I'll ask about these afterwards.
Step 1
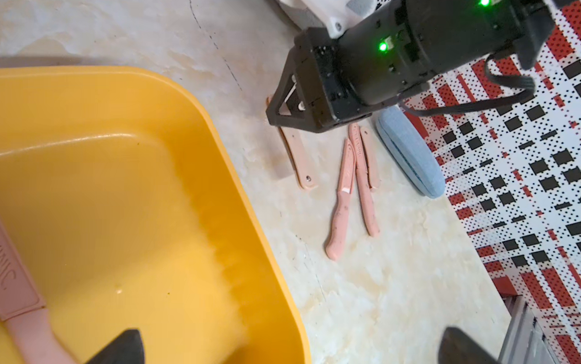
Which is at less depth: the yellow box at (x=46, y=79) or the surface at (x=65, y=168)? yellow box at (x=46, y=79)
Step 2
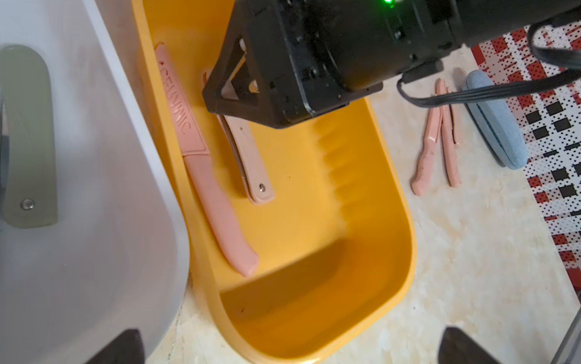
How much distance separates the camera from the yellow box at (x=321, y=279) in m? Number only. 0.255
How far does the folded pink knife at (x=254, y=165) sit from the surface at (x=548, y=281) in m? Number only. 0.508
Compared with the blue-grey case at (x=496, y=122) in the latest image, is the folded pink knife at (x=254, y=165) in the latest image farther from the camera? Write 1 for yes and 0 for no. 0
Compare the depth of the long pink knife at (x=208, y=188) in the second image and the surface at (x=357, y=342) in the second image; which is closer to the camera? long pink knife at (x=208, y=188) in the second image
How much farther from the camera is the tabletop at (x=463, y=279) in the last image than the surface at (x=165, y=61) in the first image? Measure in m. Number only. 0.063
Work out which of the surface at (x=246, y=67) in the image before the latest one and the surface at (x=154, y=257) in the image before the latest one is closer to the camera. surface at (x=154, y=257) in the image before the latest one
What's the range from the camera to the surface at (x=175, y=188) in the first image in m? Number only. 0.259
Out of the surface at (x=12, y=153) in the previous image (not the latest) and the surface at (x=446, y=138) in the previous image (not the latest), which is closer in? surface at (x=12, y=153) in the previous image (not the latest)
